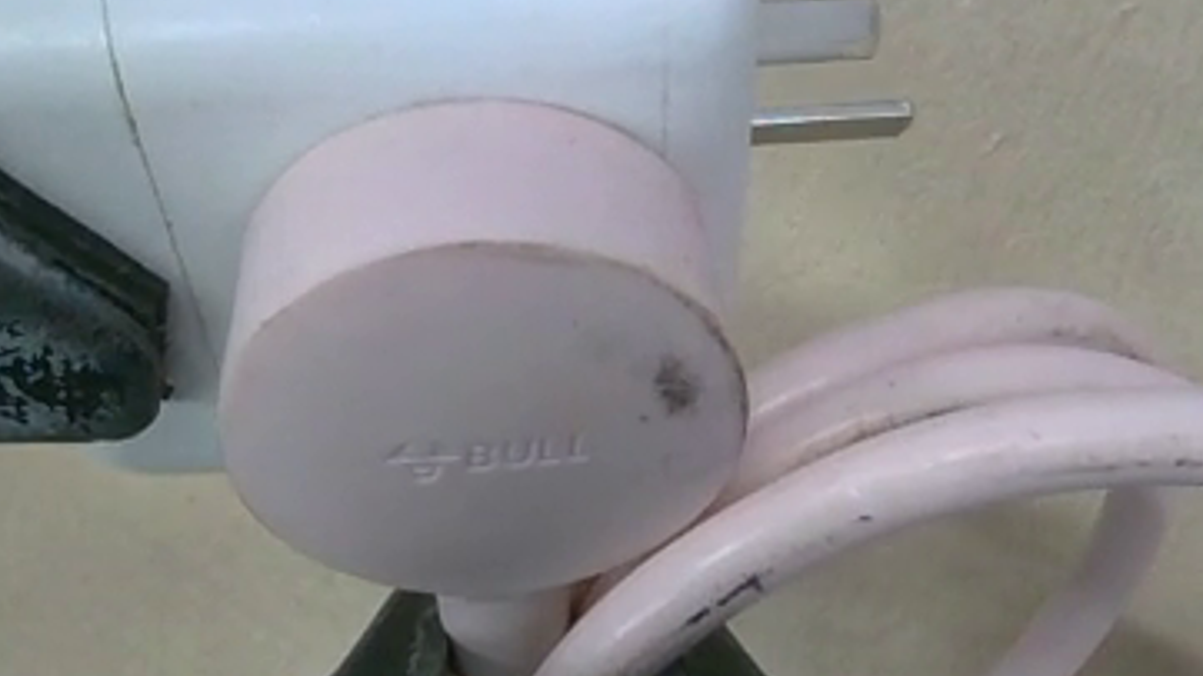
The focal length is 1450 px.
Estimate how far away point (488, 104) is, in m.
0.096
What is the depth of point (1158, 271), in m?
0.193
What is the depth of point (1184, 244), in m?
0.192
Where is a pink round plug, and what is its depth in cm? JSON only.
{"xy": [481, 371], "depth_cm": 9.5}
